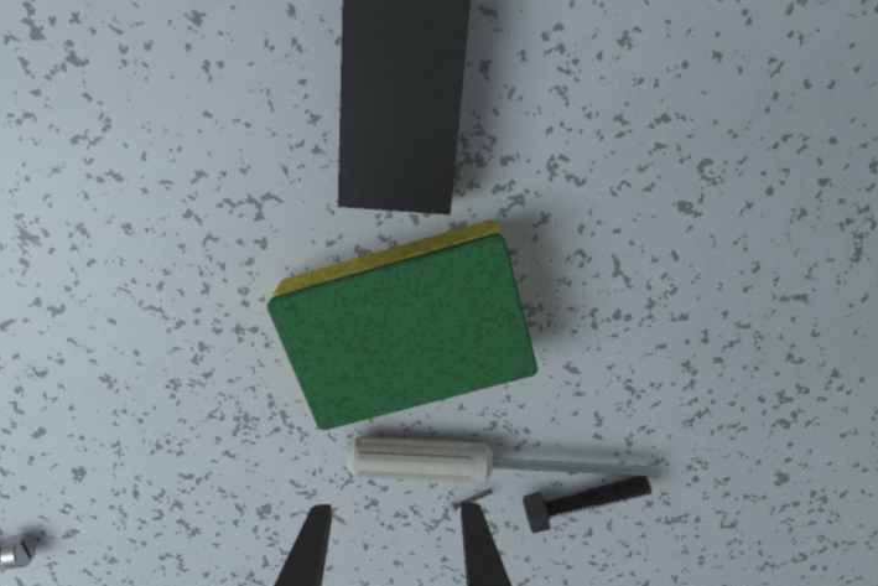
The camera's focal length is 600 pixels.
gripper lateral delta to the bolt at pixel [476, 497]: 3.2 cm to the right
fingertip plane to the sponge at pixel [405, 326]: 9.7 cm
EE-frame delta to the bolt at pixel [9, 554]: 18.5 cm to the left, 12.5 cm down and 10.4 cm forward
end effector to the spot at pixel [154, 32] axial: 12.8 cm
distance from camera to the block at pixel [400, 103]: 20.1 cm
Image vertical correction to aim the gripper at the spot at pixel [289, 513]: down
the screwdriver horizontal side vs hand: right
